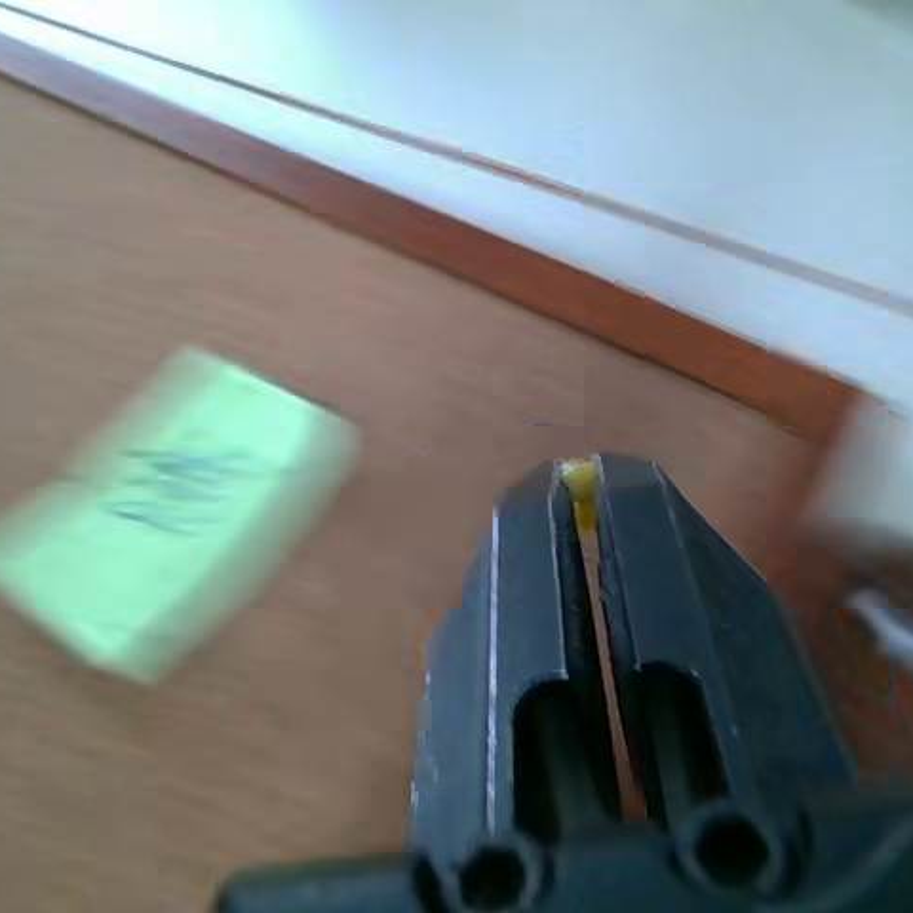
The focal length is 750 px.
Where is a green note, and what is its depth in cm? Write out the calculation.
Pixel: (174, 514)
Edge pixels: (46, 627), (298, 398)
Apparent size = sqrt((298 - 46)^2 + (627 - 398)^2) = 341 px
Actual size: about 7.9 cm
Depth = focal length * actual size / apparent size = 750 * 7.9 / 341 = 17.4 cm
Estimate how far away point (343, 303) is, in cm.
21.2
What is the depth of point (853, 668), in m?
0.147
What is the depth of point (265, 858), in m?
0.144
